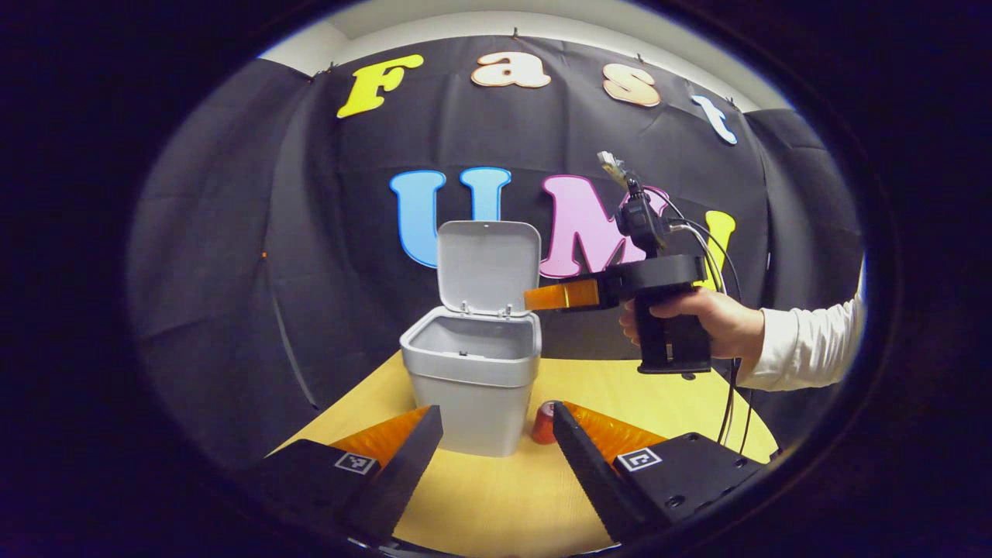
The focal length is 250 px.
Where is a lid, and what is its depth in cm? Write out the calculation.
Location: (487, 249)
Edges: (437, 266), (538, 269)
Size in the image = √((538 - 437)² + (269 - 266)²) = 101 px
Actual size ≈ 19.7 cm
Depth = focal length × actual size / size in the image = 250 × 19.7 / 101 = 48.8 cm
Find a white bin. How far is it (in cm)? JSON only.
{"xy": [470, 346], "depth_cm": 54.6}
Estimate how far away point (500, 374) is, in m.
0.32
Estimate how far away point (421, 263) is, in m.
0.67
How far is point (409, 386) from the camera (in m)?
0.62
